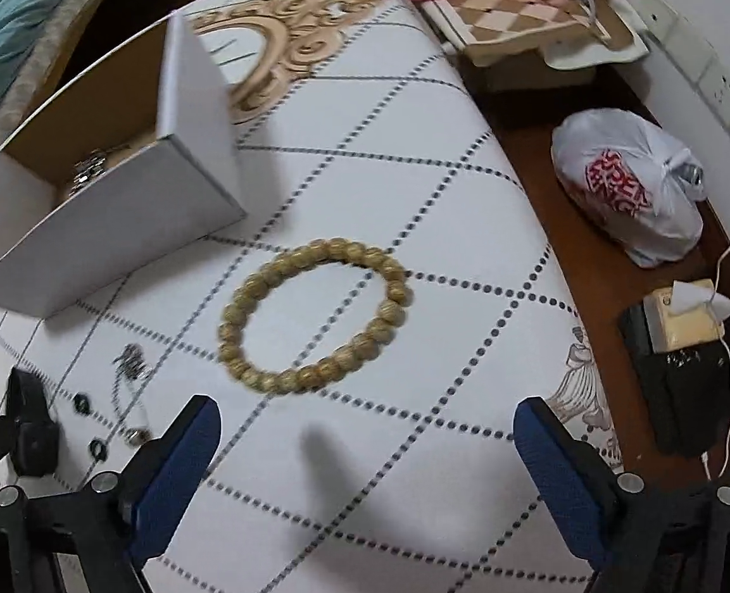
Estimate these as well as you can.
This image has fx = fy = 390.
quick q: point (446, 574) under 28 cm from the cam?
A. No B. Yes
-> B
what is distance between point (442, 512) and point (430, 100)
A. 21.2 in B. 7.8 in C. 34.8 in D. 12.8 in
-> B
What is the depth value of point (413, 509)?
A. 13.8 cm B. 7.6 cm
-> A
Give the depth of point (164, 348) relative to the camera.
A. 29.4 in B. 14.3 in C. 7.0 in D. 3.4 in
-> C
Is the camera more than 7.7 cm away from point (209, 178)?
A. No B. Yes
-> B
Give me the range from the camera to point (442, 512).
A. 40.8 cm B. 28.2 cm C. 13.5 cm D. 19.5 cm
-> C
